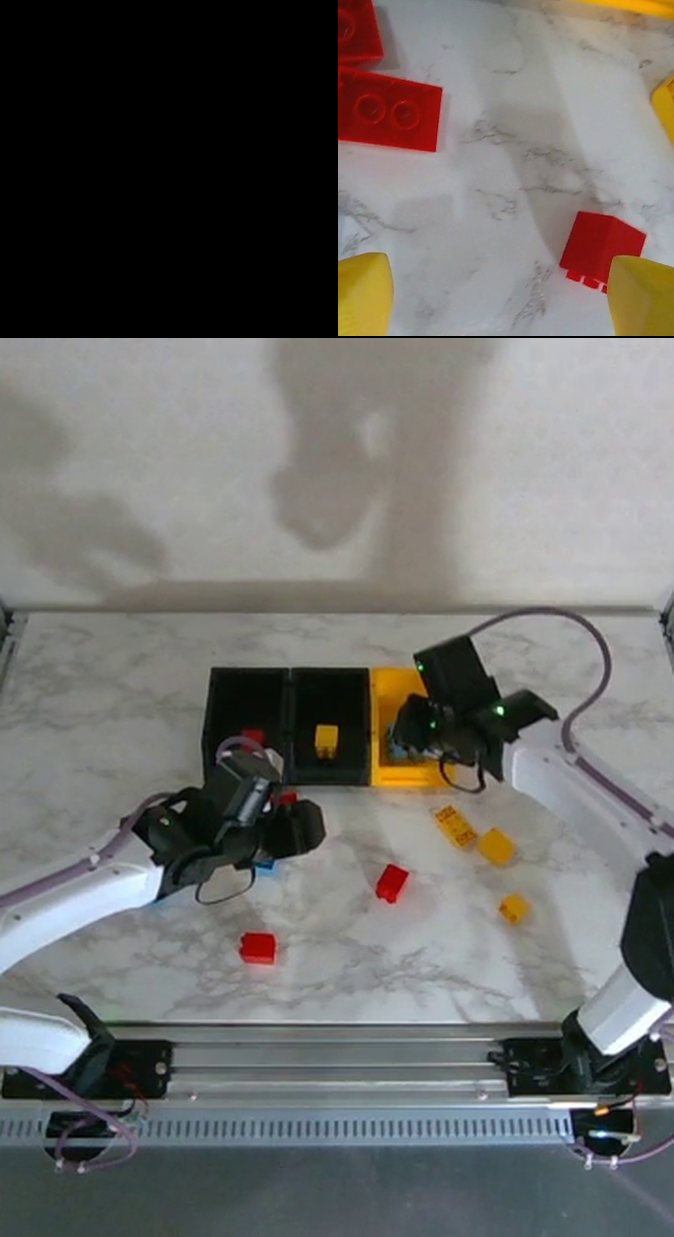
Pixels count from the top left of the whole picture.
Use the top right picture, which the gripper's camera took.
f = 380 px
* **point (470, 185) distance from viewpoint:** 0.213 m
* **measured depth of the red lego at pixel (602, 250):** 0.220 m
* **point (530, 194) range from camera:** 0.233 m
* **range point (399, 311) to the red lego at pixel (602, 250):** 0.115 m
* **point (597, 293) depth:** 0.259 m
